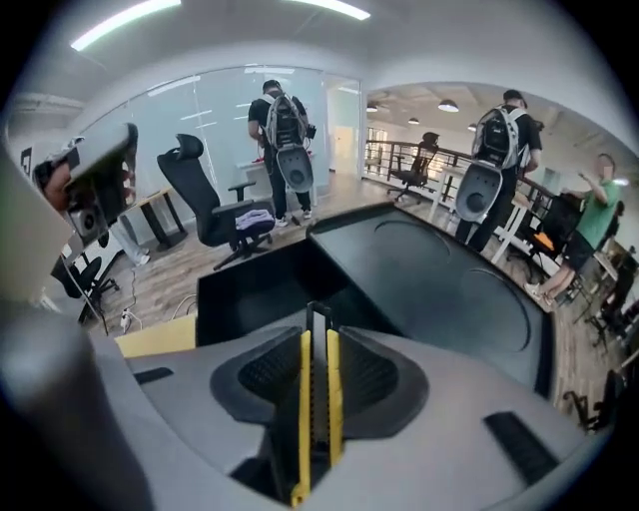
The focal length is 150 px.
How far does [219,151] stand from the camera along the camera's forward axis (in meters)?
1.91

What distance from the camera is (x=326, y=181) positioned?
3085 mm

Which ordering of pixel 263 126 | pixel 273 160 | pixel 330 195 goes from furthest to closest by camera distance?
1. pixel 330 195
2. pixel 273 160
3. pixel 263 126

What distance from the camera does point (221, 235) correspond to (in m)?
0.91

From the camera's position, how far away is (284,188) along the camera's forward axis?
1.56 metres

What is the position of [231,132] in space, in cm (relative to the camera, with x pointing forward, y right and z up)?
(182.3, -143.0, 196.0)

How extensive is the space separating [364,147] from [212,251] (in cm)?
351.8

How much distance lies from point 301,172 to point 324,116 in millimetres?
2101

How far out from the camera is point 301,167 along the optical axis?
1.31 meters

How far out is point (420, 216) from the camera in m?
1.82

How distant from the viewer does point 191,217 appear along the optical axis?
2139 mm

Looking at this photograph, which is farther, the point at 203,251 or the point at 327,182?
the point at 327,182

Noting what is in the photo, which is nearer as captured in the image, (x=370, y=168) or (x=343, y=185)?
(x=343, y=185)

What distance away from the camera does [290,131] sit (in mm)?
1120

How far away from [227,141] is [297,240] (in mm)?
2127

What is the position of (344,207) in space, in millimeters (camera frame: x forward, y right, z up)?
(2100, 357, 676)

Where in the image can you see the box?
[255,290]

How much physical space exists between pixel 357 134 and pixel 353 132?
0.11 m
